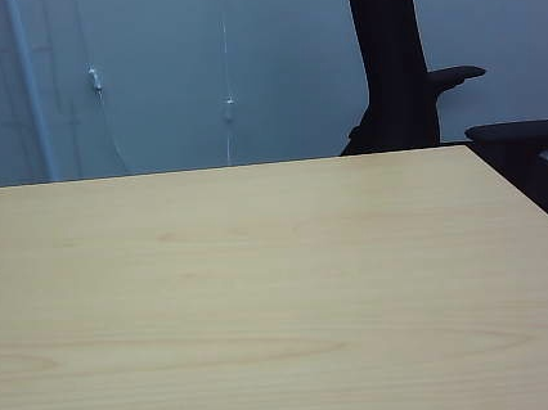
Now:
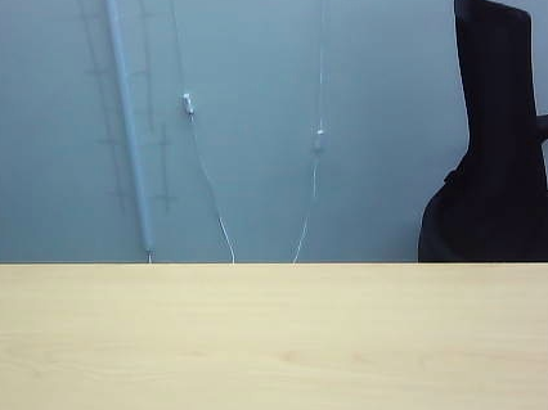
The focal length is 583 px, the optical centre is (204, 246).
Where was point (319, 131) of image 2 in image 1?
[229, 101]
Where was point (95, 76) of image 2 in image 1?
out of view
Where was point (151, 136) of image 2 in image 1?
[59, 115]
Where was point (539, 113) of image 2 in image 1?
[430, 66]
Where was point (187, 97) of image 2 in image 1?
[93, 72]
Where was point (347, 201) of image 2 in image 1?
hidden
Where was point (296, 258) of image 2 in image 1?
hidden
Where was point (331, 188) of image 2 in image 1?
[245, 158]
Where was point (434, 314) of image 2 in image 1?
[314, 194]
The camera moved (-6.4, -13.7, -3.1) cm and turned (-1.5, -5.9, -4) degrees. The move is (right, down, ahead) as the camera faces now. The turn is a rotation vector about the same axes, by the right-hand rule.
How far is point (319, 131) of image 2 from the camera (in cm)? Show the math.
Match in image 1: (229, 101)
Lens distortion: small
Without the rotation = (229, 101) rotated by (1.5, 5.9, 4) degrees = (301, 87)
Shift in y = 87 - 131 = -44 px
Pixels from centre = 87 - 246 = -159 px
Depth = (focal length * move down - pixels from centre * move ahead) / shift = (583 * (-13.7) - (-159) * (-3.1)) / (-44) = (-7987.1 - 492.9) / (-44) = -8480 / (-44) = 192.7 cm
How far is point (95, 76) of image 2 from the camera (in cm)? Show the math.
Match in image 1: out of view, so can't triangulate
Estimated depth ~ 194.7 cm
